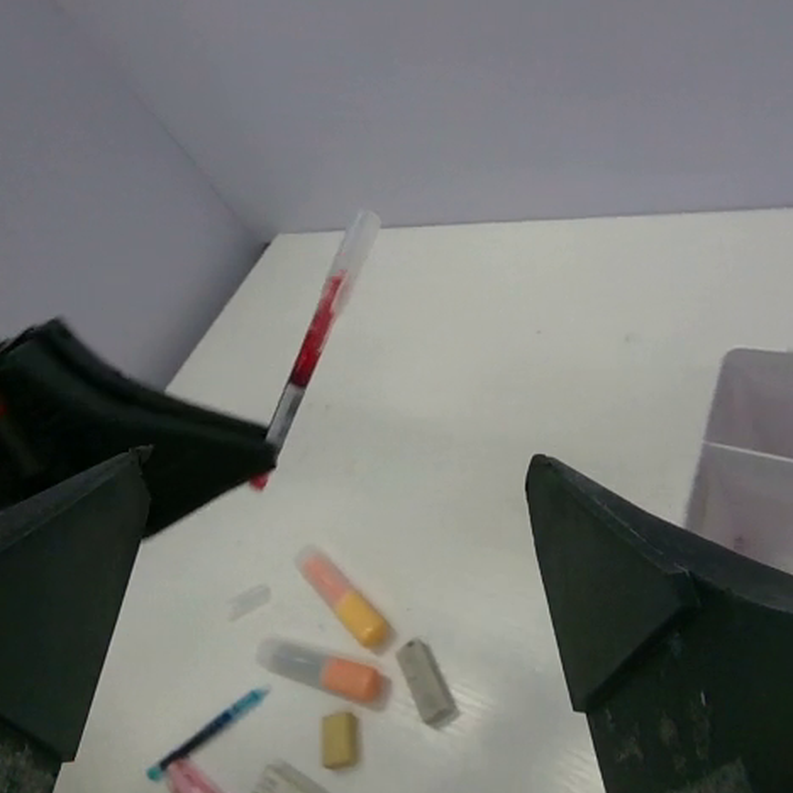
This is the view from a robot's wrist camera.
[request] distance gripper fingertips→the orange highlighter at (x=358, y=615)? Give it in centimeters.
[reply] 38.2
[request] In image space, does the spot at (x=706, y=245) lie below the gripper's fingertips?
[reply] no
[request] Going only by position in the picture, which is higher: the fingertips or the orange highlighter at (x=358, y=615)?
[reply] the fingertips
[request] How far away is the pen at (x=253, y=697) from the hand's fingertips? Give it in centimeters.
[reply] 44.0
